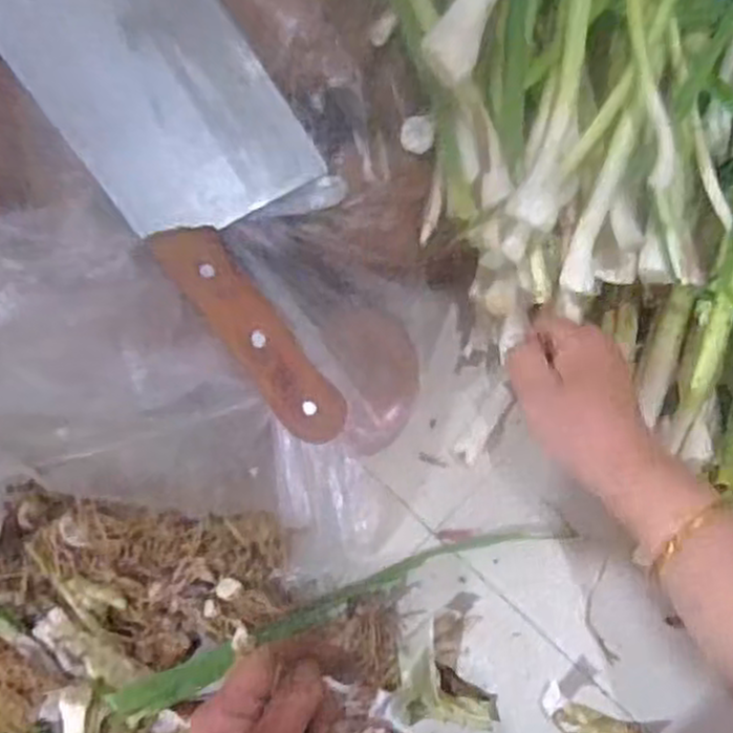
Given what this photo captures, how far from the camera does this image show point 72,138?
0.440 m

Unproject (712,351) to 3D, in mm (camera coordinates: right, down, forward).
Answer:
(188, -7, 421)

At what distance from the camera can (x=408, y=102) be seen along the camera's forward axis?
1.558 ft

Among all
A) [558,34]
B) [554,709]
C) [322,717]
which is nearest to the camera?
[322,717]

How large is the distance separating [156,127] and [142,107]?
0.011 m

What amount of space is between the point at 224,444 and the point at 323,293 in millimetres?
104

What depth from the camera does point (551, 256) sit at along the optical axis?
0.456 metres

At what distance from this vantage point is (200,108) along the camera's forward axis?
0.452 metres

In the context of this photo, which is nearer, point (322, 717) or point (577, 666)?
point (322, 717)

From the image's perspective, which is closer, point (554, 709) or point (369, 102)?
point (369, 102)

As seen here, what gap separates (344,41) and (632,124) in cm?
15.0

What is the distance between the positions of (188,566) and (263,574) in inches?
1.90

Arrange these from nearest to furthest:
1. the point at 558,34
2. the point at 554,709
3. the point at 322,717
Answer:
the point at 322,717, the point at 558,34, the point at 554,709

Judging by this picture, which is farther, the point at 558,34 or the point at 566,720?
the point at 566,720

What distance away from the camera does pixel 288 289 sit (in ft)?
1.533

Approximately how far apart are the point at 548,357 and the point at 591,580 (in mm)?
194

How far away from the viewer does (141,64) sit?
0.451m

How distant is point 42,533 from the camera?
0.569 metres

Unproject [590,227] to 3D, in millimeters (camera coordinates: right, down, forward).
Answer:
(120, -71, 428)

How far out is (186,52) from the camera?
0.455 m

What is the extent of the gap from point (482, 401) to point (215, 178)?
216 mm

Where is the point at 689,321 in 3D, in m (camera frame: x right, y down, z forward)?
(0.193, -0.026, 0.468)

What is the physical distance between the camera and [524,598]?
54.6cm
